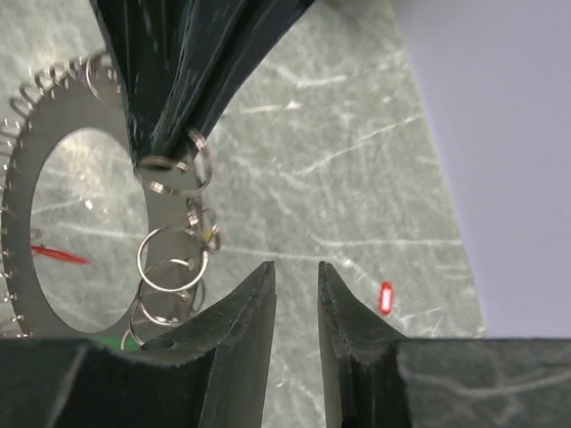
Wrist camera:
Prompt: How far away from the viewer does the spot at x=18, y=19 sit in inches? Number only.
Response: 16.0

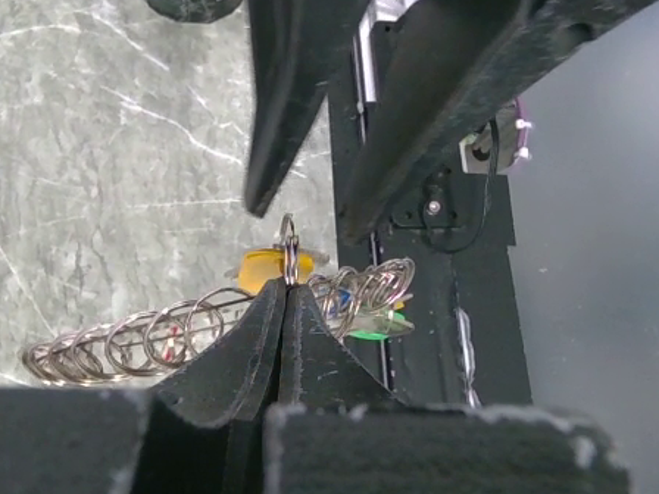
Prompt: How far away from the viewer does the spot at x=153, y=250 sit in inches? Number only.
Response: 17.5

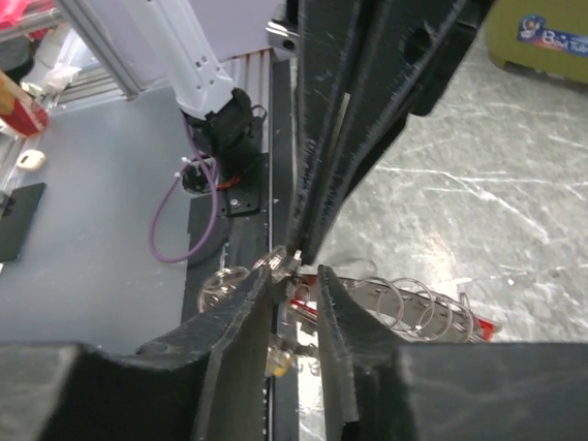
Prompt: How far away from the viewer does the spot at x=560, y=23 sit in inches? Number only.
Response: 19.9

